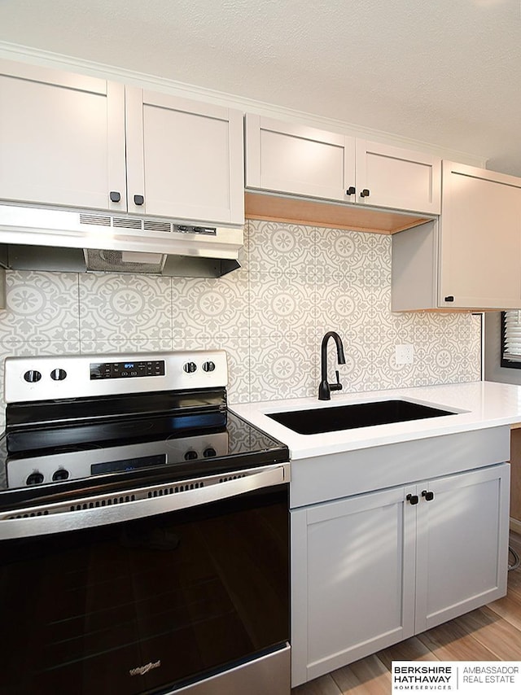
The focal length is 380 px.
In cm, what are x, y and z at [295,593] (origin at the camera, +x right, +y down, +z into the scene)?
(12, 80, 125)

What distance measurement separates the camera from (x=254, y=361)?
189 cm

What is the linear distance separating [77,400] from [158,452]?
50 centimetres

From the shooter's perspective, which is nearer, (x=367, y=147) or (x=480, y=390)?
(x=367, y=147)

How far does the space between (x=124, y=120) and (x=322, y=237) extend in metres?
1.09

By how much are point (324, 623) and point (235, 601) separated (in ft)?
1.21

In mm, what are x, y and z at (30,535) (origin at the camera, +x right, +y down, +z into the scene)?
(-538, 441, 896)

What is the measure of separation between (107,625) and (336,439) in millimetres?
829

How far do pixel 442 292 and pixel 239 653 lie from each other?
1729 millimetres

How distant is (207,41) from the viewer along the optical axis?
1.44 metres

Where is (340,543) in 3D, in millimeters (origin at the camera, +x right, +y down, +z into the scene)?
(276, 673, 1316)

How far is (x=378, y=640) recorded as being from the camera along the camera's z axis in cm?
140

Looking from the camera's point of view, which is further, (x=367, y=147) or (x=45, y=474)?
(x=367, y=147)

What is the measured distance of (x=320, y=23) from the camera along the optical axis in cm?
136

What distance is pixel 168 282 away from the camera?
171 cm

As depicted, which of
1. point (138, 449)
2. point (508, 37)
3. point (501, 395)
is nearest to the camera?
point (138, 449)

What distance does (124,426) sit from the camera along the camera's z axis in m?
1.47

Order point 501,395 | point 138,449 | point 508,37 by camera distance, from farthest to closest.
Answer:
point 501,395, point 508,37, point 138,449

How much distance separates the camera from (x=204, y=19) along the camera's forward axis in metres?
1.34

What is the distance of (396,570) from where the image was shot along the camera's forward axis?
1422mm

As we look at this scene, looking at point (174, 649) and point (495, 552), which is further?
point (495, 552)

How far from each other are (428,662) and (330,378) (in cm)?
122

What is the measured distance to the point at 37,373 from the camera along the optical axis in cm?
142
